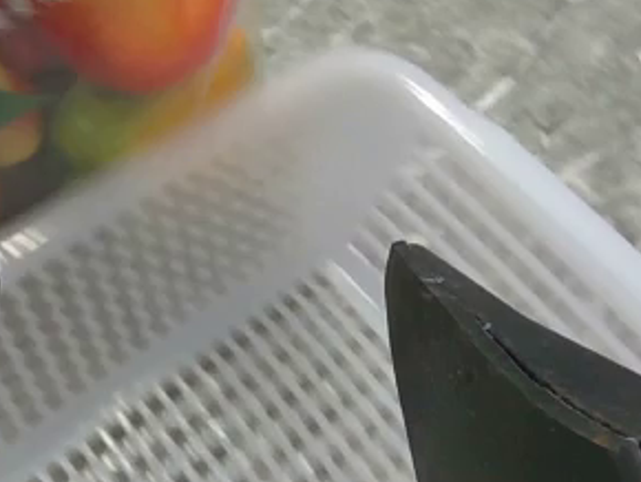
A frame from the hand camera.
Measured from the camera, point <429, 330> is 12.4 centimeters away.
From the lens, point <356, 226> is about 39.9 centimeters away.
The distance from the camera to point <617, 257> is 31.8 centimeters.
As the crow flies, point <474, 151> to point <617, 257> is 6.4 centimeters.
